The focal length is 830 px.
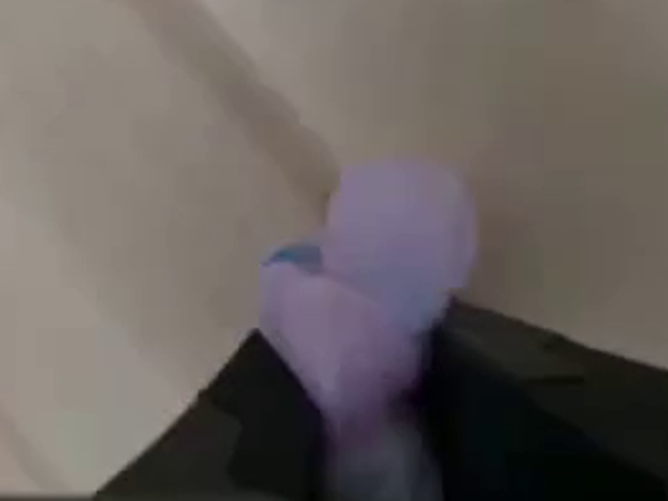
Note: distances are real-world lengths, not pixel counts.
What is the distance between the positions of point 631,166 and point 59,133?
78 millimetres

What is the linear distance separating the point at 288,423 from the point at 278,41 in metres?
0.053

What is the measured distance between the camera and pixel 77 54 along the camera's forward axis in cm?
11.2

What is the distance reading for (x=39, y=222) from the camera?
123mm

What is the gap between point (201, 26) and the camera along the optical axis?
0.351 feet

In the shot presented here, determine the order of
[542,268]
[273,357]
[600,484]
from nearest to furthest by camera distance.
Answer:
[600,484]
[273,357]
[542,268]

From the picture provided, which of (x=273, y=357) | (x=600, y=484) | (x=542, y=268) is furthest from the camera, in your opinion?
(x=542, y=268)

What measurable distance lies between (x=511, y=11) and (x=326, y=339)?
0.045 m

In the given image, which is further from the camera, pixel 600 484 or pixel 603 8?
pixel 603 8

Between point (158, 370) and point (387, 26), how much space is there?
0.205 ft

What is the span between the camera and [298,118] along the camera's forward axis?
10.8 cm

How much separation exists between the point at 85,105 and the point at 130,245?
22 millimetres

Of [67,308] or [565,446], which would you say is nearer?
[565,446]

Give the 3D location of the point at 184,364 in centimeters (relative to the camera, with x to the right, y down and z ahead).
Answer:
(-2.3, 1.7, 12.6)

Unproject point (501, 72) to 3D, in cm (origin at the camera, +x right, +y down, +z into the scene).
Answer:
(2.0, -2.2, 10.1)

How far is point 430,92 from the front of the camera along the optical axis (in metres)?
0.104

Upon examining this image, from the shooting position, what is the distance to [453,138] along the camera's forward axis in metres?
0.105

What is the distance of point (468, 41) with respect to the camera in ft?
0.330

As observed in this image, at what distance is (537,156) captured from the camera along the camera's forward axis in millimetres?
104

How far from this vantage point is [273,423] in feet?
0.237

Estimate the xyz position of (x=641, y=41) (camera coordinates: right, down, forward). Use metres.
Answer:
(0.035, -0.024, 0.097)

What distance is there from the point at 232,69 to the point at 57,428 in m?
0.068
